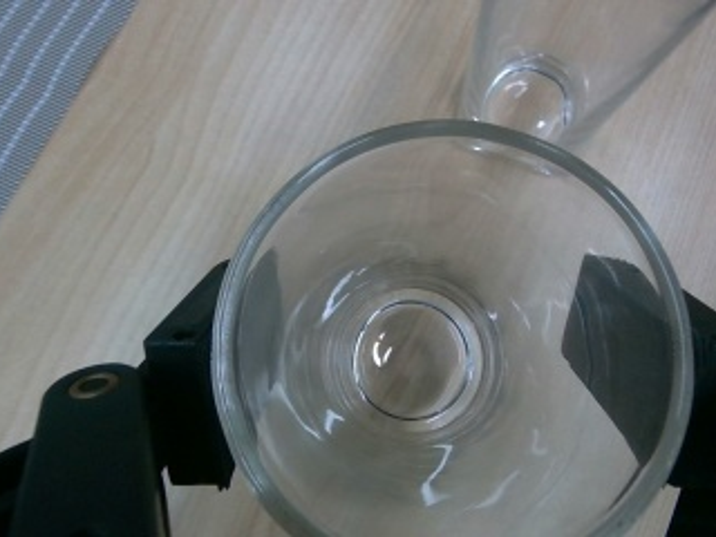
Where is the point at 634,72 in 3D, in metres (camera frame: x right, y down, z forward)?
(0.088, -0.062, 0.149)

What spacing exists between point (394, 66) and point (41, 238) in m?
0.174

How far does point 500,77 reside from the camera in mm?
215

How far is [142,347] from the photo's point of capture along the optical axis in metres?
0.204

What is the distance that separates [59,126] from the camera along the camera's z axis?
22.6 cm

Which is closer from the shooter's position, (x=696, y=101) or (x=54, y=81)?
(x=696, y=101)

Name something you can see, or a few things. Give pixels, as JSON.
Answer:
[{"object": "clear glass", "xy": [450, 336]}]

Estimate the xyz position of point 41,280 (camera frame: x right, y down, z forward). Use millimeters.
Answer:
(-135, 5, 213)

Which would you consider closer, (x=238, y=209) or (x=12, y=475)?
(x=12, y=475)

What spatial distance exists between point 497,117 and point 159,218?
15.4 cm

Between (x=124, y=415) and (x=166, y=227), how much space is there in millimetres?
164

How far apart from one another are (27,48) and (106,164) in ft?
0.237

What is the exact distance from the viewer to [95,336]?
0.207 m

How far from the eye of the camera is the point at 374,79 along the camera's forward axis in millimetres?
221

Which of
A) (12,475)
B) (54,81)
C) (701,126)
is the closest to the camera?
(12,475)

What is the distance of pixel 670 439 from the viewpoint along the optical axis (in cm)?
6.7

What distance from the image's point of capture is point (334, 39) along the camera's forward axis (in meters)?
0.227

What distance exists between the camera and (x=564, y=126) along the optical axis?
20.8 centimetres
